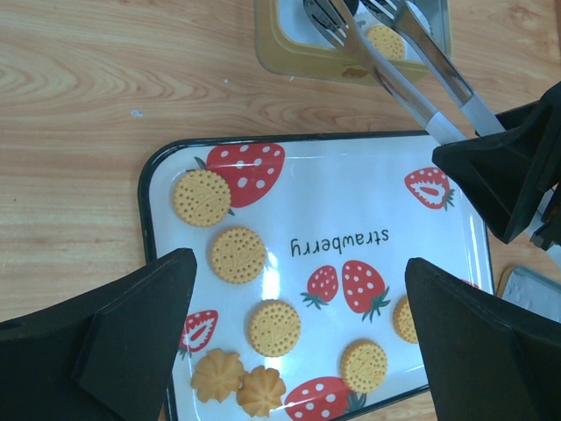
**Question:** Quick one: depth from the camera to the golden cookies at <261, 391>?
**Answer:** 12.8 in

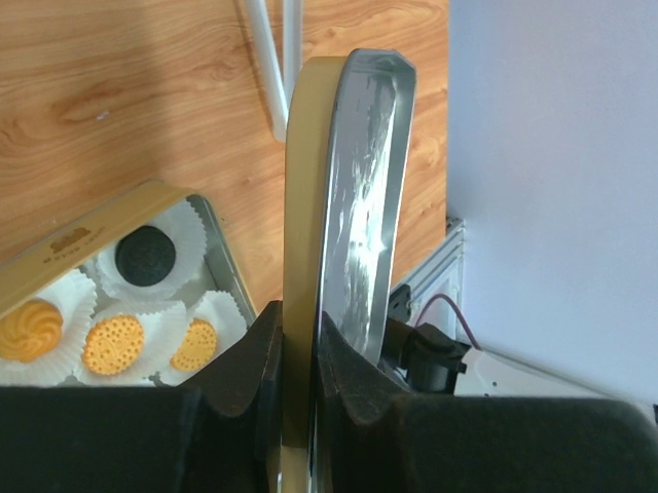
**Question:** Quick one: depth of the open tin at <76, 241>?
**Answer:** 10.7 in

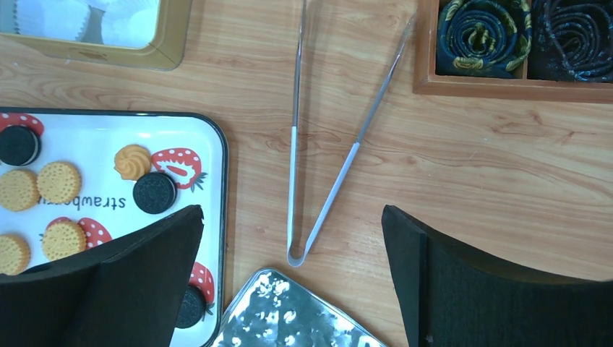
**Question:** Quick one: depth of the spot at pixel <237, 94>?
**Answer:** 13.9 in

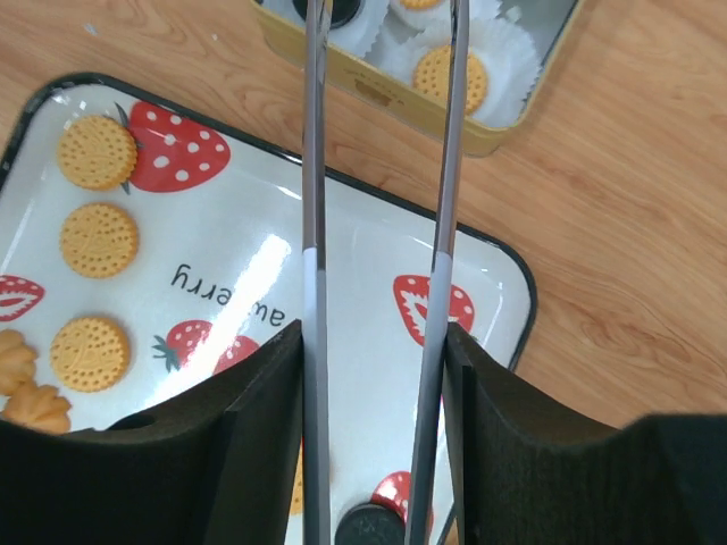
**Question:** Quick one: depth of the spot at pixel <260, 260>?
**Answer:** 13.0 in

